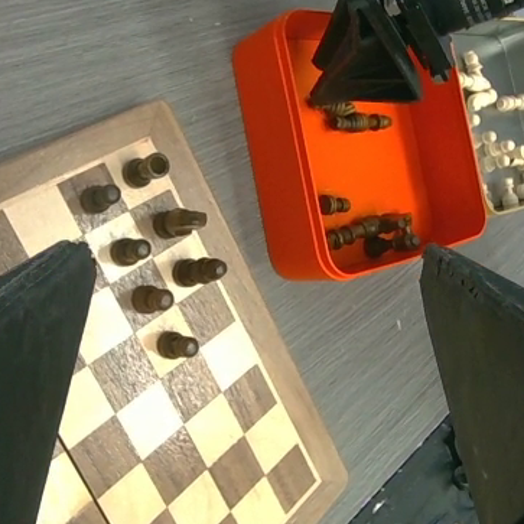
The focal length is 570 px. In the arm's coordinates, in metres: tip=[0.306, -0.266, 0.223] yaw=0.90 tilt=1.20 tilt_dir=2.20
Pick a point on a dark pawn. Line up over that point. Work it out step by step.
Dark pawn: at (191, 273)
Where the gripper would land: (45, 291)
Error right in the image ≈ 0.067 m
Error up in the image ≈ 0.010 m
Image right, in the arm's axes = (cos(yaw), sin(yaw)) = (cos(0.90), sin(0.90)) = (0.622, 0.783)
Image up, in the arm's axes = (-sin(yaw), cos(yaw)) = (-0.783, 0.622)
Move = error right · image right + error up · image up = 0.067 · (0.622, 0.783) + 0.010 · (-0.783, 0.622) = (0.034, 0.059) m
Target = tip + move = (0.306, -0.266) + (0.034, 0.059) = (0.340, -0.207) m
Length of the move = √(0.034² + 0.059²) = 0.068 m
Lined up before the move (within 0.02 m)? 0.068 ≥ 0.02, so no
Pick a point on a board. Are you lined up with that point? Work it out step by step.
Board: at (207, 442)
Where the gripper would land: (45, 291)
Error right in the image ≈ 0.093 m
Error up in the image ≈ -0.085 m
Image right, in the arm's axes = (cos(yaw), sin(yaw)) = (cos(0.90), sin(0.90)) = (0.622, 0.783)
Image up, in the arm's axes = (-sin(yaw), cos(yaw)) = (-0.783, 0.622)
Move = error right · image right + error up · image up = 0.093 · (0.622, 0.783) + (-0.085) · (-0.783, 0.622) = (0.124, 0.020) m
Target = tip + move = (0.306, -0.266) + (0.124, 0.020) = (0.430, -0.246) m
Length of the move = √(0.124² + 0.020²) = 0.126 m
Lined up (within 0.02 m)? 0.126 ≥ 0.02, so no
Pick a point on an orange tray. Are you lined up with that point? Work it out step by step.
Orange tray: at (416, 168)
Where the gripper would land: (45, 291)
Error right in the image ≈ 0.310 m
Error up in the image ≈ 0.119 m
Image right, in the arm's axes = (cos(yaw), sin(yaw)) = (cos(0.90), sin(0.90)) = (0.622, 0.783)
Image up, in the arm's axes = (-sin(yaw), cos(yaw)) = (-0.783, 0.622)
Move = error right · image right + error up · image up = 0.310 · (0.622, 0.783) + 0.119 · (-0.783, 0.622) = (0.100, 0.317) m
Target = tip + move = (0.306, -0.266) + (0.100, 0.317) = (0.406, 0.051) m
Length of the move = √(0.100² + 0.317²) = 0.332 m
Lined up (within 0.02 m)? 0.332 ≥ 0.02, so no
